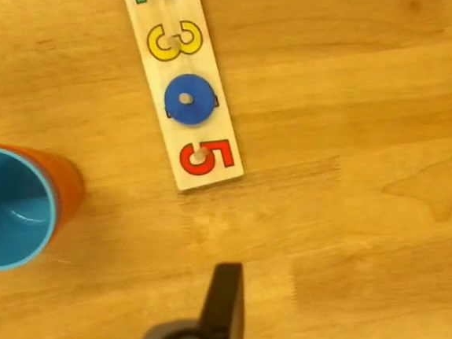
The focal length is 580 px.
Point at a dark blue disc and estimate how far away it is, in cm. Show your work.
Pixel: (190, 112)
Opposite edges: (167, 88), (212, 111)
Size in pixels = sqrt((212 - 167)**2 + (111 - 88)**2) = 51 px
Real size ~ 3.9 cm
Distance = focal length * real size / size in pixels = 580 * 3.9 / 51 = 44.4 cm
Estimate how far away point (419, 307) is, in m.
0.50
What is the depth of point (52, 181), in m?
0.38
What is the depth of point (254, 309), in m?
0.49
